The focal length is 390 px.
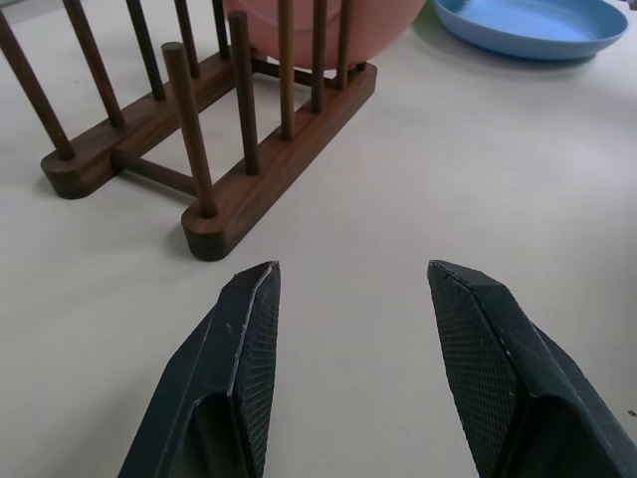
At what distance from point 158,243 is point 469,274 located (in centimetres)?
16.0

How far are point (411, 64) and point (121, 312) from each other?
1.024 feet

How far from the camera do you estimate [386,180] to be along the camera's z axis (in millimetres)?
242

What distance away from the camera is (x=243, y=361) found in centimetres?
6.6

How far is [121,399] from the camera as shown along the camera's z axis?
0.146 metres

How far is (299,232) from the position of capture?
8.24 inches

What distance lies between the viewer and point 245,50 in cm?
16.7

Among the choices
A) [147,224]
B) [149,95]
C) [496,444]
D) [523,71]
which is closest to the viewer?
[496,444]

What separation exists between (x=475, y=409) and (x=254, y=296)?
0.159 feet

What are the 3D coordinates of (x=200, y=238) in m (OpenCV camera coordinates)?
(-0.055, -0.001, 0.185)

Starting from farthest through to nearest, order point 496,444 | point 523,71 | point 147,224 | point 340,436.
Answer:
point 523,71 > point 147,224 > point 340,436 > point 496,444

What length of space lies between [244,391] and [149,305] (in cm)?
12.6

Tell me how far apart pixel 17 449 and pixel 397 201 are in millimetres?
200

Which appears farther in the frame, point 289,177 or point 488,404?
point 289,177

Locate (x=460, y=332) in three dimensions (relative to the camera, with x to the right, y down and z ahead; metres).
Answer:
(0.030, 0.019, 0.084)

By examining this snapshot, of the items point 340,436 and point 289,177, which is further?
point 289,177

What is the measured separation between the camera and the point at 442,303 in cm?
9.7

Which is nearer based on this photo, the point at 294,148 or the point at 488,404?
the point at 488,404

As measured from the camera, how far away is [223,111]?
0.954 ft

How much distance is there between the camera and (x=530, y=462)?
6.3cm

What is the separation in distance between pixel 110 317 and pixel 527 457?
0.532 ft

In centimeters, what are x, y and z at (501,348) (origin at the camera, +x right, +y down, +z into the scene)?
(3.0, 1.8, 6.5)

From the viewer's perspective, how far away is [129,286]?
0.180 m
